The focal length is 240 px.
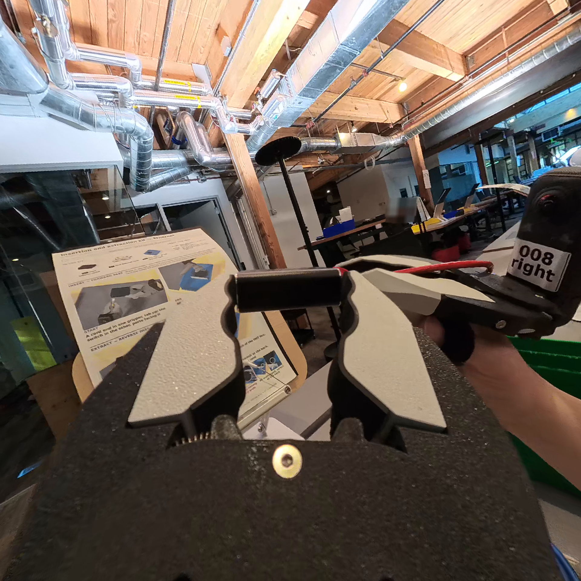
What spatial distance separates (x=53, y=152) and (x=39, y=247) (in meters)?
3.92

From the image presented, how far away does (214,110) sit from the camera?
2675 millimetres

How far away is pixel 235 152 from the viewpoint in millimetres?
3044

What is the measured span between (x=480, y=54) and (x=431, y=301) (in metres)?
6.72

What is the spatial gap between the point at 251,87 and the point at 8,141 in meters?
2.19

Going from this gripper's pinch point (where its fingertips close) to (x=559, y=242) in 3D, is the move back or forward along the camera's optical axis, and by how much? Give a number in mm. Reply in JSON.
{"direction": "forward", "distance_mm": 19}

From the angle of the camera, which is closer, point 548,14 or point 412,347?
point 412,347

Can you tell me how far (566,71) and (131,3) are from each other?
6.11m

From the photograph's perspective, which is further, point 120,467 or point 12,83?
point 12,83

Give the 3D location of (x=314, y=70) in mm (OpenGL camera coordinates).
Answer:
(228, 2081, -2307)

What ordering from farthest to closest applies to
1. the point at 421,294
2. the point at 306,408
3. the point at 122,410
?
1. the point at 306,408
2. the point at 421,294
3. the point at 122,410

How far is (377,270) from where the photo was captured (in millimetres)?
156

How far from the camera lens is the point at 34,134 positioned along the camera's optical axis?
6.535 feet

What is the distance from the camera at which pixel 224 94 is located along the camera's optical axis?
2.76 meters

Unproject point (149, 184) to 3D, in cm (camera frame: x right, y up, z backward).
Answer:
(-175.2, 131.7, -302.6)

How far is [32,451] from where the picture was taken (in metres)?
2.53

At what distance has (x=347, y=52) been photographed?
217.7cm

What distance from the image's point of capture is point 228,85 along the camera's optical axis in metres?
2.65

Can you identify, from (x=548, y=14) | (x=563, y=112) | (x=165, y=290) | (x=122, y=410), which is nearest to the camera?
(x=122, y=410)

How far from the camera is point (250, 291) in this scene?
0.418ft

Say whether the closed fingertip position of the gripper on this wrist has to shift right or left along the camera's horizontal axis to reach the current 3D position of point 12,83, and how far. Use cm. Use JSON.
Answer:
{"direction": "left", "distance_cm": 192.7}

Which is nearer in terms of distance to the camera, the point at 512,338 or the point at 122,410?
the point at 122,410

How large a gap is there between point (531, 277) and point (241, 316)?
16.06 inches

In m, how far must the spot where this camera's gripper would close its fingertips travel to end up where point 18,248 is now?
6.64

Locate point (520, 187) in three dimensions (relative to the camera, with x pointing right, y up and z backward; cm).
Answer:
(168.5, 75.1, -178.2)

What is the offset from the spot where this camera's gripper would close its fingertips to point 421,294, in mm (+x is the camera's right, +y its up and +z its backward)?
(79, -11, -2)

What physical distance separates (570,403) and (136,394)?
0.843ft
